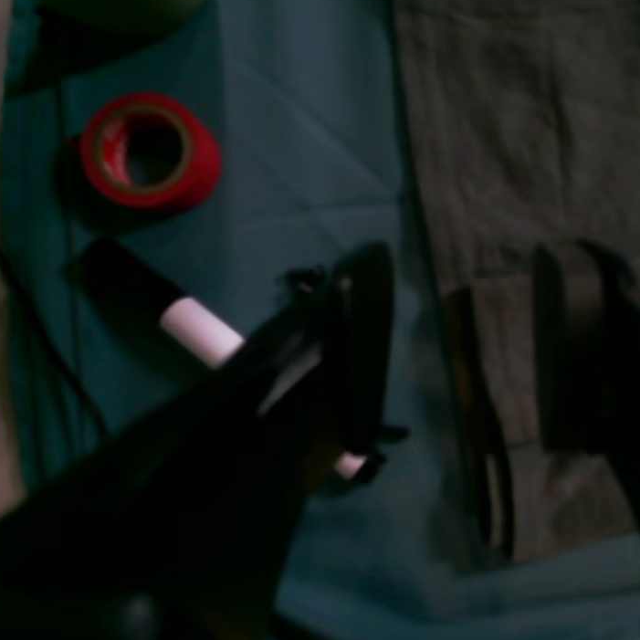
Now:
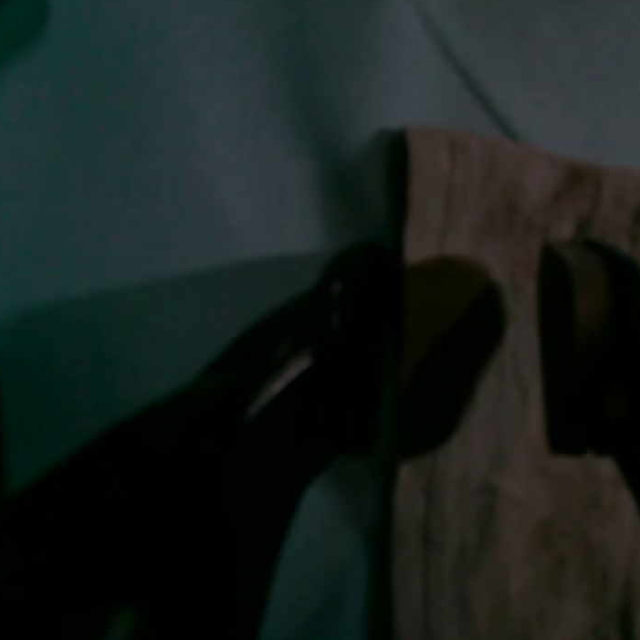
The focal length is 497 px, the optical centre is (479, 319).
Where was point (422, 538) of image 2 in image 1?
[420, 50]
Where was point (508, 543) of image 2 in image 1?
[472, 55]
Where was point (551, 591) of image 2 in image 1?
[505, 85]
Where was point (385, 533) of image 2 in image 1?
[400, 47]
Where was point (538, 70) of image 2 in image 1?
out of view
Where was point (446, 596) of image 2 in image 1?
[439, 84]
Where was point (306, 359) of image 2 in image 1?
on the gripper
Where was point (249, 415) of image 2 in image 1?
on the gripper
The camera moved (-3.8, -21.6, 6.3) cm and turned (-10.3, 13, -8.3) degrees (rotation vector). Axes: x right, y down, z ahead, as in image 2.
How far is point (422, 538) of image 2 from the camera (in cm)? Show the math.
Same point in image 1: (420, 50)
Lens distortion: small
Without the rotation = (420, 50) rotated by (10.3, -13, 8.3) degrees = (340, -114)
Disparity in y = -114 - 538 = -652 px
Pixels from centre = -114 - 319 = -433 px
Depth = (focal length * move down - pixels from centre * move ahead) / disparity = (497 * (-21.6) - (-433) * 6.3) / (-652) = (-10735.2 - (-2727.9)) / (-652) = -8007.3 / (-652) = 12.3 cm
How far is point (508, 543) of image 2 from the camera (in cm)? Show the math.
Same point in image 1: (472, 55)
Lens distortion: small
Without the rotation = (472, 55) rotated by (10.3, -13, 8.3) degrees = (401, -88)
Disparity in y = -88 - 543 = -631 px
Pixels from centre = -88 - 319 = -407 px
Depth = (focal length * move down - pixels from centre * move ahead) / disparity = (497 * (-21.6) - (-407) * 6.3) / (-631) = (-10735.2 - (-2564.1)) / (-631) = -8171.1 / (-631) = 12.9 cm
